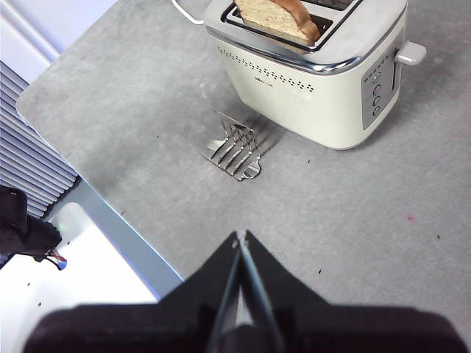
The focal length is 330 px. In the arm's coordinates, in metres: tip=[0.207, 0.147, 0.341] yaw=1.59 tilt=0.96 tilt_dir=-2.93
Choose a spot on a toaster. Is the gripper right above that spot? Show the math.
Toaster: pixel (329, 90)
Going straight down, the gripper lands at: (313, 345)
Gap right in the picture: about 0.057 m
Gap up in the picture: about 0.238 m
Picture right, in the arm's axes = (cos(yaw), sin(yaw)) = (cos(1.59), sin(1.59)) = (-0.019, 1.000)
Picture up, in the arm's axes = (-sin(yaw), cos(yaw)) = (-1.000, -0.019)
Move = gap right * picture right + gap up * picture up = 0.057 * (-0.019, 1.000) + 0.238 * (-1.000, -0.019) = (-0.239, 0.052) m
Target = tip + move = (0.207, 0.147) + (-0.239, 0.052) = (-0.032, 0.199) m
Length of the move = sqrt((-0.239)^2 + 0.052^2) = 0.245 m
Lined up (within 0.02 m)? 0.245 >= 0.02, so no
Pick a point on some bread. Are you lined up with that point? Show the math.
Bread: pixel (285, 16)
Going straight down, the gripper lands at: (313, 345)
Gap right in the picture: about 0.021 m, after correcting for the viewing angle (in raw pixels, the point is left of the landing spot)
Gap up in the picture: about 0.294 m
Picture right, in the arm's axes = (cos(yaw), sin(yaw)) = (cos(1.59), sin(1.59)) = (-0.019, 1.000)
Picture up, in the arm's axes = (-sin(yaw), cos(yaw)) = (-1.000, -0.019)
Move = gap right * picture right + gap up * picture up = 0.021 * (-0.019, 1.000) + 0.294 * (-1.000, -0.019) = (-0.294, 0.015) m
Target = tip + move = (0.207, 0.147) + (-0.294, 0.015) = (-0.087, 0.162) m
Length of the move = sqrt((-0.294)^2 + 0.015^2) = 0.294 m
Lined up (within 0.02 m)? 0.294 >= 0.02, so no
